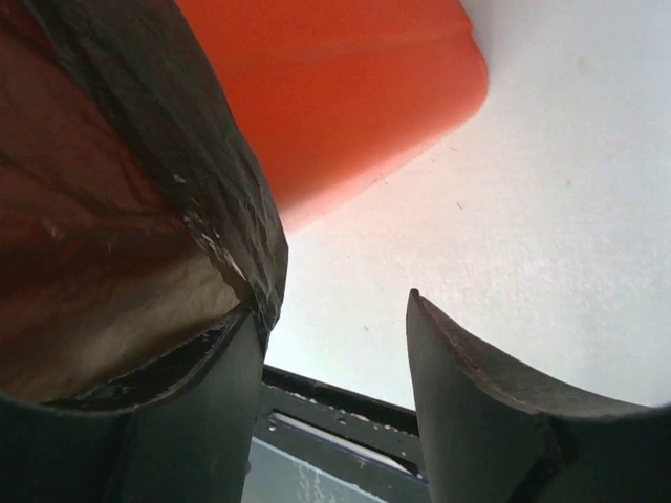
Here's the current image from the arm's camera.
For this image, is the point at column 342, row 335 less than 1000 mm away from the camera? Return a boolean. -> true
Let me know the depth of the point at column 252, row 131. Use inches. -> 5.8 in
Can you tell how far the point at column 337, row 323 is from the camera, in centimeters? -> 47.2 cm
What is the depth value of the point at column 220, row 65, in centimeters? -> 14.1 cm
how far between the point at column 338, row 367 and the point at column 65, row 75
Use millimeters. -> 435 mm
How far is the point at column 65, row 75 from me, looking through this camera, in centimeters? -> 10.6 cm
